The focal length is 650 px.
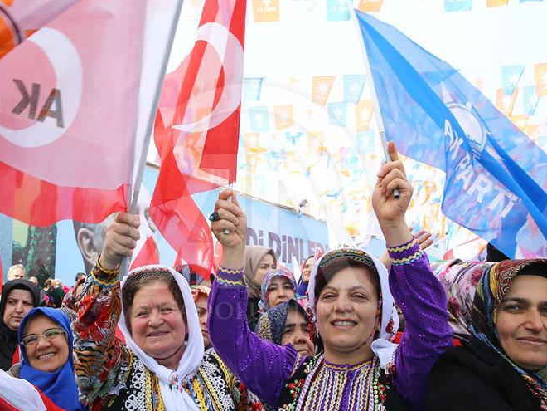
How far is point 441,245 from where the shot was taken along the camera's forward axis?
66.1ft

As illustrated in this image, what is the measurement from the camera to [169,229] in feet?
9.94

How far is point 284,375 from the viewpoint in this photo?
2678 millimetres

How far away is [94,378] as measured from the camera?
2.55 meters

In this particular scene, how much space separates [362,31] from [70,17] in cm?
166

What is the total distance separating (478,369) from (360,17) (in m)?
1.98

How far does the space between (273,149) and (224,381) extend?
1121 cm

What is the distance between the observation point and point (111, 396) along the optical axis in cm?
264

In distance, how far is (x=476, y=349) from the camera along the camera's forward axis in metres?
2.27

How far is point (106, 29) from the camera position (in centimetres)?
228

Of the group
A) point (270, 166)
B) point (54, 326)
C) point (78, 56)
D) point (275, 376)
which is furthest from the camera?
point (270, 166)

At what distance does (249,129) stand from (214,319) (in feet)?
36.9

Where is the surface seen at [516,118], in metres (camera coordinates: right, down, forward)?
(5.50, -1.97, 14.84)

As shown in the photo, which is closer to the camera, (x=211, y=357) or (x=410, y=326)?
(x=410, y=326)

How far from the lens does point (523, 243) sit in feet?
10.4

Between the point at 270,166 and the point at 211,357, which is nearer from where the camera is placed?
the point at 211,357

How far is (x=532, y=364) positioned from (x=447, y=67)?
1.83 metres

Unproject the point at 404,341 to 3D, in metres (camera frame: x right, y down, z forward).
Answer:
(0.47, 0.49, 2.33)

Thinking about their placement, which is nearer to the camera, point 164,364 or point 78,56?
point 78,56

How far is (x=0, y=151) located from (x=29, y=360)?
1531 mm

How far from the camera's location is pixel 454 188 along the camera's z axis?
10.8 feet

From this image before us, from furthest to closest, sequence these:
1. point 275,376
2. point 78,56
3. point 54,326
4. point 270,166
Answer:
point 270,166 > point 54,326 > point 275,376 > point 78,56

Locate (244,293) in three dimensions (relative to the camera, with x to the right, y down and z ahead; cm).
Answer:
(-12, 36, 264)
